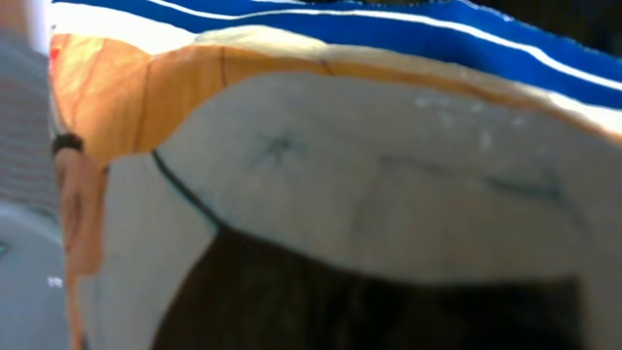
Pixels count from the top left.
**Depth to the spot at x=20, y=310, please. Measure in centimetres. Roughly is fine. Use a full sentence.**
In this image, the depth of the spot at x=20, y=310 is roughly 36 cm.

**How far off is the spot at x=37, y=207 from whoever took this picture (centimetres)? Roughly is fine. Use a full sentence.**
The depth of the spot at x=37, y=207 is 42 cm.

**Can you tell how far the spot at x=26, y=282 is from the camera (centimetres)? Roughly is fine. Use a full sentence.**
From the lens, the spot at x=26, y=282 is about 38 cm away.

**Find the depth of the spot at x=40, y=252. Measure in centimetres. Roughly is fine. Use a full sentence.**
The z-distance from the camera to the spot at x=40, y=252 is 41 cm.

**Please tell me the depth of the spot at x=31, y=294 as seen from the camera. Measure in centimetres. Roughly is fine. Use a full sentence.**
Relative to the camera, the spot at x=31, y=294 sits at a depth of 38 cm.

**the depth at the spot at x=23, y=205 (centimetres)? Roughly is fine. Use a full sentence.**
The picture puts the spot at x=23, y=205 at a depth of 42 cm.

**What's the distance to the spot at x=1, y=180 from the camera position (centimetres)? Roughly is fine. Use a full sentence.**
Judging by eye, the spot at x=1, y=180 is 39 cm from the camera.

